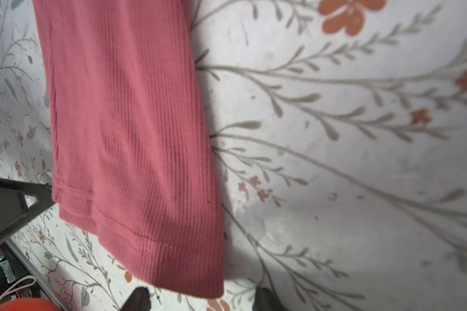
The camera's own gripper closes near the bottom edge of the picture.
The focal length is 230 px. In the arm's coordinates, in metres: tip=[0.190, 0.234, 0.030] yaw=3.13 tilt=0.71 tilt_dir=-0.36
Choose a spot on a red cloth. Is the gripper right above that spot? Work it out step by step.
Red cloth: pixel (136, 189)
Going straight down, the gripper lands at: (217, 284)
Gap right in the image ≈ -0.044 m
Gap up in the image ≈ 0.034 m
Image right, in the arm's axes = (cos(yaw), sin(yaw)) = (cos(3.13), sin(3.13)) = (-1.000, 0.012)
Image up, in the arm's axes = (-sin(yaw), cos(yaw)) = (-0.012, -1.000)
Move = gap right × image right + gap up × image up = -0.044 × (-1.000, 0.012) + 0.034 × (-0.012, -1.000) = (0.044, -0.035) m
Goal = tip + move = (0.190, 0.234) + (0.044, -0.035) = (0.234, 0.199) m
Distance to move = √(0.044² + (-0.035)²) = 0.056 m
Lined up (within 0.02 m)? 0.056 ≥ 0.02, so no
